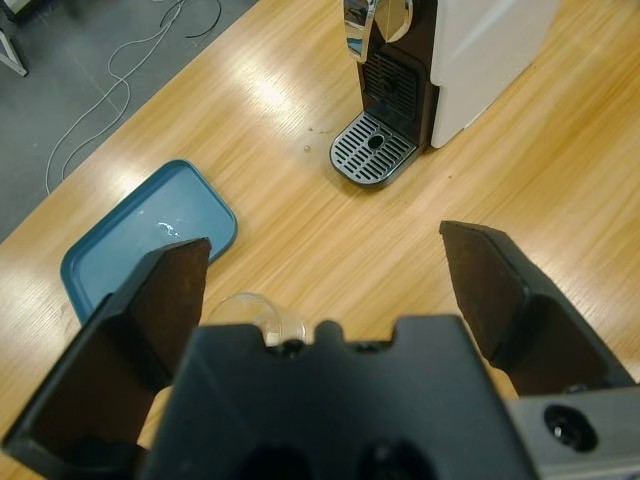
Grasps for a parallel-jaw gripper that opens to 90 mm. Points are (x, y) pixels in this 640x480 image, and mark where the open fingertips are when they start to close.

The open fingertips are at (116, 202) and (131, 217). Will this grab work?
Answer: Yes

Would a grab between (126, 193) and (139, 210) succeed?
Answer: Yes

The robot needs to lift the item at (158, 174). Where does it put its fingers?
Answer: [[124, 194], [140, 211]]

